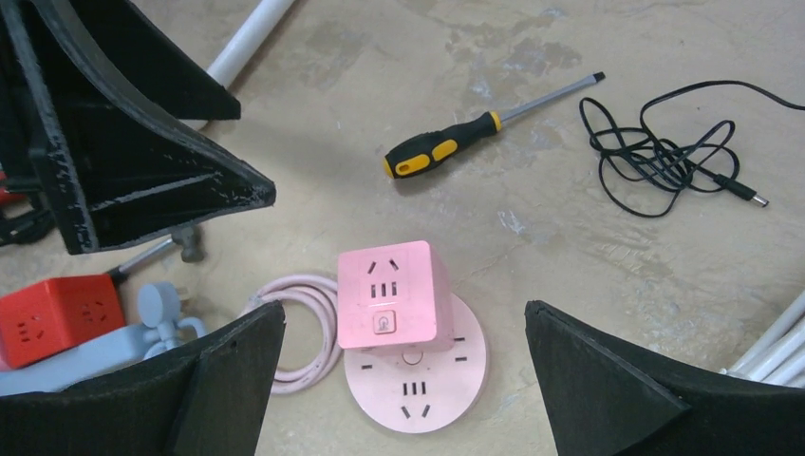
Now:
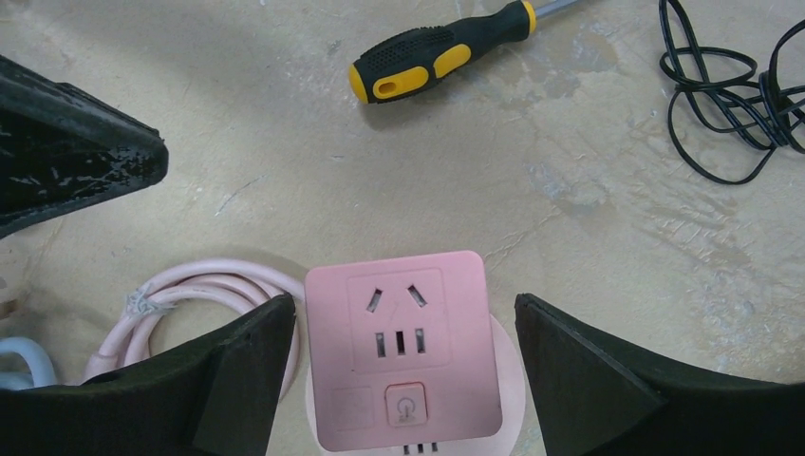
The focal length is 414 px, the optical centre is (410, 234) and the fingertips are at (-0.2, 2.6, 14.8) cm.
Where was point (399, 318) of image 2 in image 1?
[383, 276]
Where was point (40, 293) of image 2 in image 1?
[202, 299]
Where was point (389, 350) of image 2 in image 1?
[377, 293]
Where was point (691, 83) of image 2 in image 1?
[609, 150]
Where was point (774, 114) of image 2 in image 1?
[666, 166]
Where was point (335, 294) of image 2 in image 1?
[352, 265]
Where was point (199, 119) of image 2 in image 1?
[298, 195]
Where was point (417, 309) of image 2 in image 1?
[393, 272]
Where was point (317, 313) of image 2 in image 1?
[342, 275]
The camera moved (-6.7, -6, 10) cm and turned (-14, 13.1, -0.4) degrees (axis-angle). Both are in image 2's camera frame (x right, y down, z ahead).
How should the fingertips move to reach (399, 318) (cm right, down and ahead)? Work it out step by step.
Same point in image 1: (383, 276)
Lens distortion: small
Without the rotation = (383, 276) rotated by (14, -13.1, 0.4) degrees = (284, 173)
Parallax in y = 173 − 318 = -145 px
Pixels from centre = 173 − 234 = -61 px
Depth = (focal length × move down − pixels from centre × move ahead) / parallax = (414 × (-6) − (-61) × 10) / (-145) = (-2484 − (-610)) / (-145) = -1874 / (-145) = 12.9 cm
Right of the camera = (x − centre x) × depth / focal length = (399 − 410) × 12.9 / 414 = -0.3 cm
Down from the camera = (y − centre y) × depth / focal length = (318 − 234) × 12.9 / 414 = 2.6 cm
From the fingertips = (right, down, depth) − fingertips = (-0.3, 2.6, 12.9) − (-0.2, 2.6, 14.8) = (-0.1, 0.0, -1.9) cm
Between the fingers? maybe
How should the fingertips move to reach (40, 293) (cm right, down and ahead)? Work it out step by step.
Same point in image 1: (202, 299)
Lens distortion: small
Without the rotation = (202, 299) rotated by (14, -13.1, 0.4) degrees = (68, 197)
Parallax in y = 197 − 293 = -96 px
Pixels from centre = 197 − 234 = -37 px
Depth = (focal length × move down − pixels from centre × move ahead) / parallax = (414 × (-6) − (-37) × 10) / (-96) = (-2484 − (-370)) / (-96) = -2114 / (-96) = 22.0 cm
Right of the camera ≈ -20.0 cm
Down from the camera ≈ 3.2 cm
From the fingertips = (right, down, depth) − fingertips = (-20.0, 3.2, 22.0) − (-0.2, 2.6, 14.8) = (-19.8, 0.6, 7.2) cm
Between the fingers? no
